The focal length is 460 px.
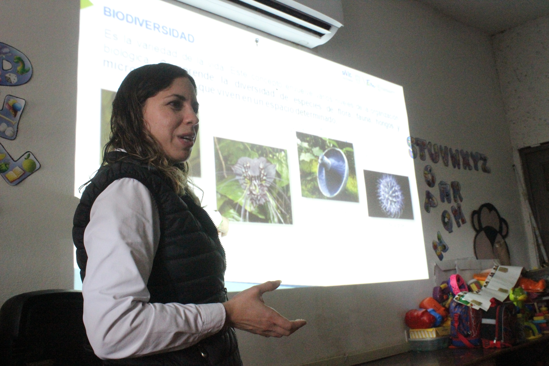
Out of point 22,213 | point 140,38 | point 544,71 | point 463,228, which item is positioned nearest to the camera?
point 22,213

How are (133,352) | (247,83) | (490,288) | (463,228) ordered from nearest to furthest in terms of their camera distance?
(133,352), (247,83), (490,288), (463,228)

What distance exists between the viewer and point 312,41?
2.45 metres

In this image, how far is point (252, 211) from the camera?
1972 mm

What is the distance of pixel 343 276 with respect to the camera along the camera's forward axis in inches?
90.4

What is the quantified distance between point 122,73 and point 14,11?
38cm

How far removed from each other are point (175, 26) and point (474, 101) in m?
2.89

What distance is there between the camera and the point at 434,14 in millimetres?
3715

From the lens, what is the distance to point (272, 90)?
2.21m

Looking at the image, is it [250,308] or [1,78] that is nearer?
[250,308]

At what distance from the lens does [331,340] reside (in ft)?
7.31

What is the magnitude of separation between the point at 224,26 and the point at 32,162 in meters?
1.06

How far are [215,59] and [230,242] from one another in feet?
2.62

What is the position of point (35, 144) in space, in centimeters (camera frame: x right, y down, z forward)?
(-77, -13, 148)

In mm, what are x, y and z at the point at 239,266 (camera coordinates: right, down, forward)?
(-141, 335, 1829)

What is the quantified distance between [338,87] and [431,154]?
39.6 inches

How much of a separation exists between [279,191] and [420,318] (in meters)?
1.17

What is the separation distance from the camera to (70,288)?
145 centimetres

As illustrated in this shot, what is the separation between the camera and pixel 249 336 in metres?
1.88

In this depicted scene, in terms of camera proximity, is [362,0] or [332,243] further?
[362,0]

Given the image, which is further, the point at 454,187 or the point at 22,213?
the point at 454,187

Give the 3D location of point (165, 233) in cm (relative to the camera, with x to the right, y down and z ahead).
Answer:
(-20, 9, 84)

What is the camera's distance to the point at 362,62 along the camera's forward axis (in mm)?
2889
